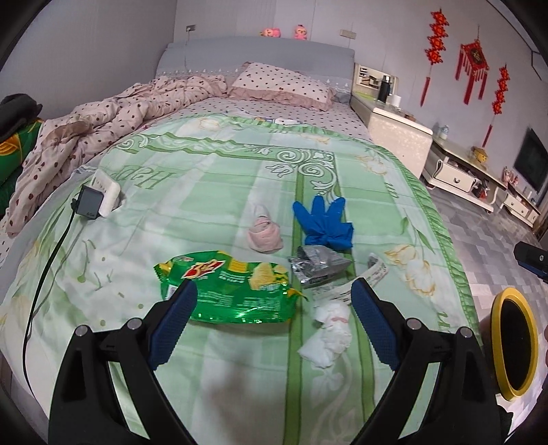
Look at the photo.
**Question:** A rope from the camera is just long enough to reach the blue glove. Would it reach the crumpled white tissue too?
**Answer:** yes

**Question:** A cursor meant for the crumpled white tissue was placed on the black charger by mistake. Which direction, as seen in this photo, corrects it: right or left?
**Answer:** right

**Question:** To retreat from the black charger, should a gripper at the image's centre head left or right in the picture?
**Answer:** right

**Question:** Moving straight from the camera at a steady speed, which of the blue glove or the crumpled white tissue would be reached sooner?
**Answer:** the crumpled white tissue

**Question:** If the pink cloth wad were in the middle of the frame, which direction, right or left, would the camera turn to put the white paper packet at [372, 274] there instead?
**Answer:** right

